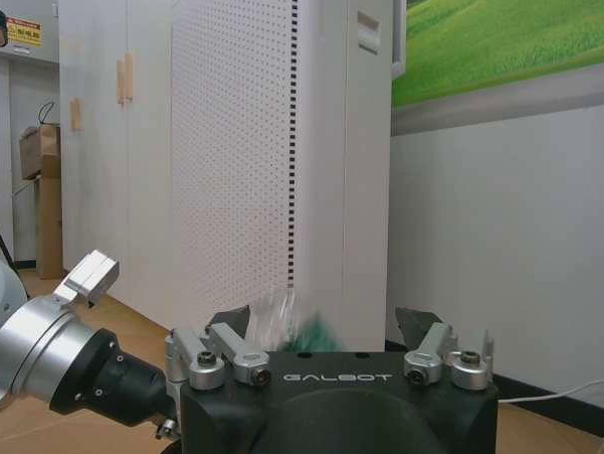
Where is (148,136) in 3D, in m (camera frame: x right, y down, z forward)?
(-0.508, -0.300, 1.297)

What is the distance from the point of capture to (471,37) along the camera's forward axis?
984 millimetres

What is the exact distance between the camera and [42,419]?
0.849 metres

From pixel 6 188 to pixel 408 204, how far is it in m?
2.651

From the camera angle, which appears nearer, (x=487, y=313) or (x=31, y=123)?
(x=487, y=313)

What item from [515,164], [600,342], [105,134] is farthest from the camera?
[105,134]

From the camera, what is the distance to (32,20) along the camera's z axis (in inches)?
98.87

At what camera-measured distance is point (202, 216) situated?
977mm

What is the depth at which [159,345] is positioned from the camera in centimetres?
128.5

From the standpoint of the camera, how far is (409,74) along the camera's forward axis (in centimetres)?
112.1

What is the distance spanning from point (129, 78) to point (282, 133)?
0.975 m

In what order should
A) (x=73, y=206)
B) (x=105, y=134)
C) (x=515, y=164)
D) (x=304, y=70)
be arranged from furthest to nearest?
(x=73, y=206) > (x=105, y=134) > (x=515, y=164) > (x=304, y=70)

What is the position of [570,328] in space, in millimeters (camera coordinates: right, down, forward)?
(587, 222, 844)

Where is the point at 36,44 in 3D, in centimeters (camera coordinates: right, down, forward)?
(-171.6, -118.0, 252.8)

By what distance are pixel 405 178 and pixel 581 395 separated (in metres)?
0.665

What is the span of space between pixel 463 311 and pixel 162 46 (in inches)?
45.78

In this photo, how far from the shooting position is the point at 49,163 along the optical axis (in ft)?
7.278

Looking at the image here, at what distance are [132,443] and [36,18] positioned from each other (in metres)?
2.846

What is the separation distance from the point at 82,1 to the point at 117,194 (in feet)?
3.127

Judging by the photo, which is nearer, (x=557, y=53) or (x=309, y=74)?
(x=309, y=74)

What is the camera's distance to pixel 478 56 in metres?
0.972

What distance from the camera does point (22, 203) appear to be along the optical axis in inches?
102.72

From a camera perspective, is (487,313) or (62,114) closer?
(487,313)
